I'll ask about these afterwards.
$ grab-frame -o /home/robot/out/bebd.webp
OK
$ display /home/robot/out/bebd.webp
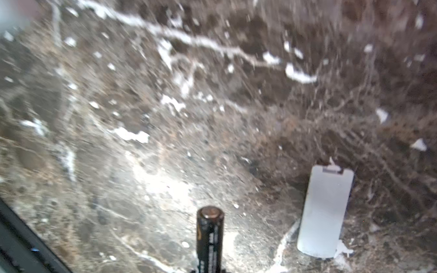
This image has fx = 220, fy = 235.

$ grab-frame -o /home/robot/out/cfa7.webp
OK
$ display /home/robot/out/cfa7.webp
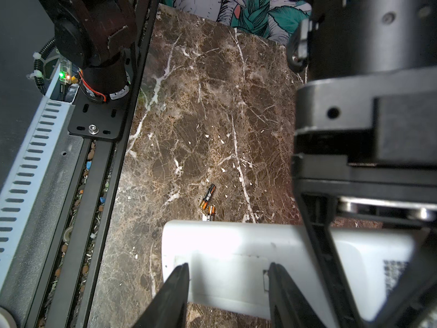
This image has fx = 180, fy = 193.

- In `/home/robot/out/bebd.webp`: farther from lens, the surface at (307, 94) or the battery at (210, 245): the surface at (307, 94)
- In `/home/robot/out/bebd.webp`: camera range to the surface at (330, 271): 0.154 metres
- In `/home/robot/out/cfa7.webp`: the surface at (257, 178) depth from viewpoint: 0.346 metres
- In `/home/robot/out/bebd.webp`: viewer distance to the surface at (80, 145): 0.190 metres
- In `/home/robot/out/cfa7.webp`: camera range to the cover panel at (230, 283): 0.101 metres
